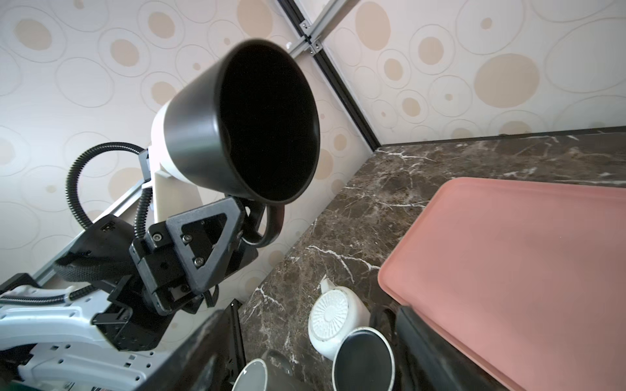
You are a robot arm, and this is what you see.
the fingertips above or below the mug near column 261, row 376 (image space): above
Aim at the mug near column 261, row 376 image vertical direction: down
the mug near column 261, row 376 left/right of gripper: left
